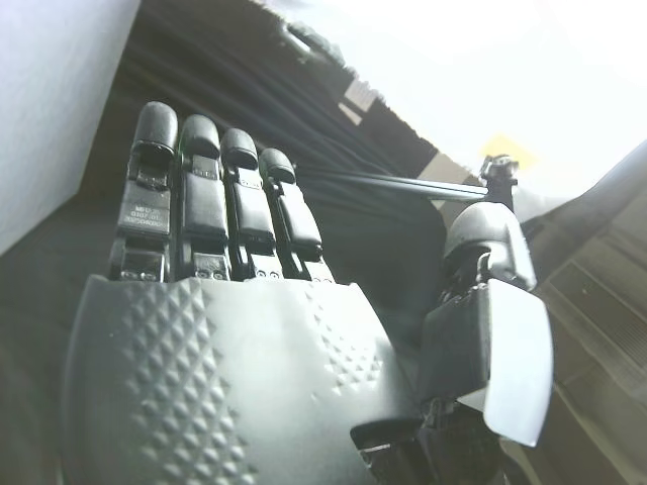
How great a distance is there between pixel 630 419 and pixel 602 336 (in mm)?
374

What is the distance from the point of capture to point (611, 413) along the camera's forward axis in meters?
1.508

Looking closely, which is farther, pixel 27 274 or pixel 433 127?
pixel 433 127

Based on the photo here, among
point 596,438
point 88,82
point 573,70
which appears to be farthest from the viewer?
point 596,438

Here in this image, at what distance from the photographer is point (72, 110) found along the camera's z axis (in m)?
0.324

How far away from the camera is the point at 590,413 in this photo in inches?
61.84

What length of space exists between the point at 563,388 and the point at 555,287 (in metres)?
0.524

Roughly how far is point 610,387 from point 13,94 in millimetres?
2109

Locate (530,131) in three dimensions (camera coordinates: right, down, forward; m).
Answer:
(0.317, -0.218, 0.536)

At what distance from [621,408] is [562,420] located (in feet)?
0.896

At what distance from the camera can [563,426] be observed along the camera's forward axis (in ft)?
5.434

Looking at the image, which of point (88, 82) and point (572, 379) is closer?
point (88, 82)

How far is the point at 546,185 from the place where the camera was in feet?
2.013

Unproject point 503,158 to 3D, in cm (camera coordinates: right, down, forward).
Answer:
(20.6, -13.2, 40.5)

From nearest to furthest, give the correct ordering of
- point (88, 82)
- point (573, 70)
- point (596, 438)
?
point (88, 82)
point (573, 70)
point (596, 438)

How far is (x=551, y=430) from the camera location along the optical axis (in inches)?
66.95

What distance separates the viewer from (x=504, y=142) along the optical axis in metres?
0.408

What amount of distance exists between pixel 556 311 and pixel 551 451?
716mm

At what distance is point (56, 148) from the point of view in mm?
333

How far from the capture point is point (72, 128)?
345 millimetres

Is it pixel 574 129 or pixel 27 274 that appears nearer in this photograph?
pixel 27 274

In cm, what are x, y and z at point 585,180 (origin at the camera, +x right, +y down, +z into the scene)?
(47.2, -16.2, 61.8)

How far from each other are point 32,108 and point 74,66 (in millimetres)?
57
